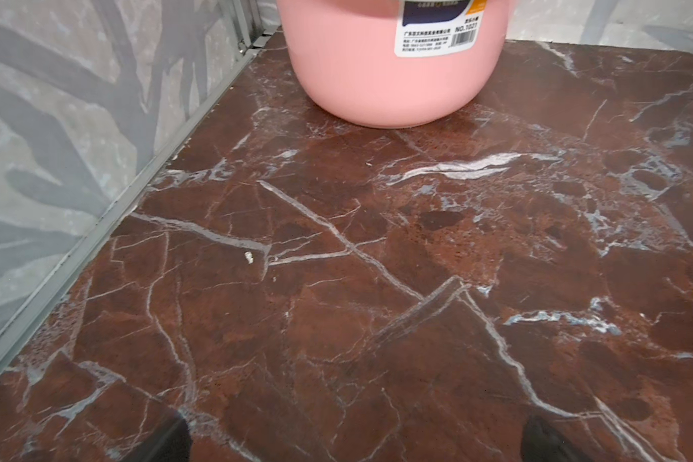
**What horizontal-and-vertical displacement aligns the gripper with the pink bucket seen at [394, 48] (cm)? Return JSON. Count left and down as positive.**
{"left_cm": -2, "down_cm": -9}

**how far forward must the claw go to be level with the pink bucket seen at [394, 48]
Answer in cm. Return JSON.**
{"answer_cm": 17}

